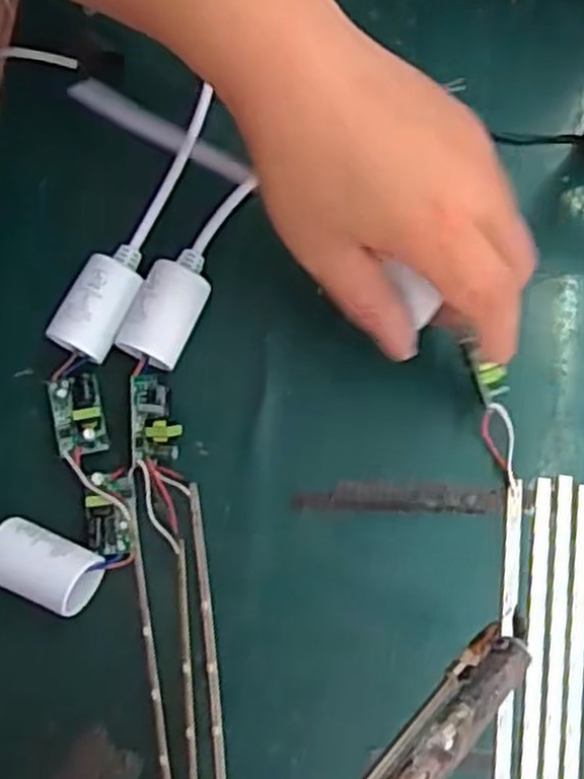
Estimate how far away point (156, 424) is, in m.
0.337
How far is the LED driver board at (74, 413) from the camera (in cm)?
34.8
